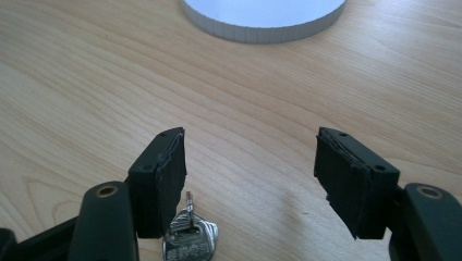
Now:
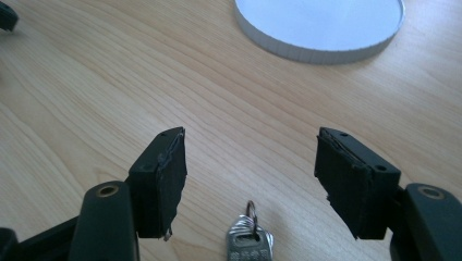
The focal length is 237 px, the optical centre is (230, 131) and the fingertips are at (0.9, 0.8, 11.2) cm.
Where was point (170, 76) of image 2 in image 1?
[111, 71]
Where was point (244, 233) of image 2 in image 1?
[183, 227]
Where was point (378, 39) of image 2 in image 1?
[325, 11]
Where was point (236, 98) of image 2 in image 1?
[181, 87]
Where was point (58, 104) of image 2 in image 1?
out of view
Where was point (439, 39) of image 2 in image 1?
[388, 7]
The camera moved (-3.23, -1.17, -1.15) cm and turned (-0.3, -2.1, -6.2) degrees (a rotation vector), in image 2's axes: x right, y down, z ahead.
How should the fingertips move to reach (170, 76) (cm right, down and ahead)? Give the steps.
Match in image 1: (111, 71)
Lens distortion: small
Without the rotation = (111, 71) rotated by (0.3, 2.1, 6.2) degrees = (129, 59)
Parallax in x = 129 - 170 = -41 px
Pixels from centre = 129 - 230 = -101 px
Depth = (focal length * move right - pixels from centre * move ahead) / parallax = (237 * (-3.23) - (-101) * (-1.15)) / (-41) = (-765.51 - 116.15) / (-41) = -881.66 / (-41) = 21.5 cm
Right of the camera = (x - centre x) * depth / focal length = (170 - 230) * 21.5 / 237 = -5.4 cm
Down from the camera = (y - centre y) * depth / focal length = (76 - 131) * 21.5 / 237 = -5.0 cm
From the fingertips = (right, down, depth) - fingertips = (-5.4, -5.0, 21.5) - (0.9, 0.8, 11.2) = (-6.3, -5.8, 10.3) cm
Between the fingers? no
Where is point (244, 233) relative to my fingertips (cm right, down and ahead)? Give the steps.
Match in image 1: (183, 227)
Lens distortion: small
Without the rotation = (183, 227) rotated by (0.3, 2.1, 6.2) degrees = (182, 220)
Parallax in x = 182 - 244 = -62 px
Pixels from centre = 182 - 230 = -48 px
Depth = (focal length * move right - pixels from centre * move ahead) / parallax = (237 * (-3.23) - (-48) * (-1.15)) / (-62) = (-765.51 - 55.2) / (-62) = -820.71 / (-62) = 13.2 cm
Right of the camera = (x - centre x) * depth / focal length = (244 - 230) * 13.2 / 237 = 0.8 cm
Down from the camera = (y - centre y) * depth / focal length = (233 - 131) * 13.2 / 237 = 5.7 cm
From the fingertips = (right, down, depth) - fingertips = (0.8, 5.7, 13.2) - (0.9, 0.8, 11.2) = (-0.1, 4.9, 2.0) cm
Between the fingers? no
